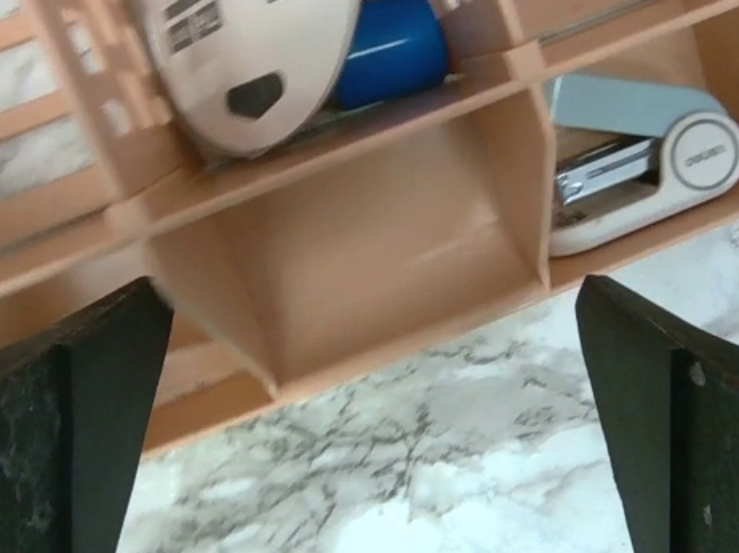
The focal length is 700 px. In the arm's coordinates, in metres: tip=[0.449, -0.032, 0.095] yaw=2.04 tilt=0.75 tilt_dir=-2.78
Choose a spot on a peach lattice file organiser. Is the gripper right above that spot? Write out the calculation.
Peach lattice file organiser: pixel (333, 251)
Going straight down, the gripper lands at: (366, 250)
Error right in the image ≈ -0.009 m
Error up in the image ≈ 0.000 m
Image right, in the arm's axes = (cos(yaw), sin(yaw)) = (cos(2.04), sin(2.04)) = (-0.452, 0.892)
Image up, in the arm's axes = (-sin(yaw), cos(yaw)) = (-0.892, -0.452)
Move = error right × image right + error up × image up = -0.009 × (-0.452, 0.892) + 0.000 × (-0.892, -0.452) = (0.004, -0.008) m
New position = tip + move = (0.449, -0.032) + (0.004, -0.008) = (0.453, -0.040) m
Distance to move = √(0.004² + (-0.008)²) = 0.009 m
Lined up (within 0.02 m)? 0.009 < 0.02, so yes
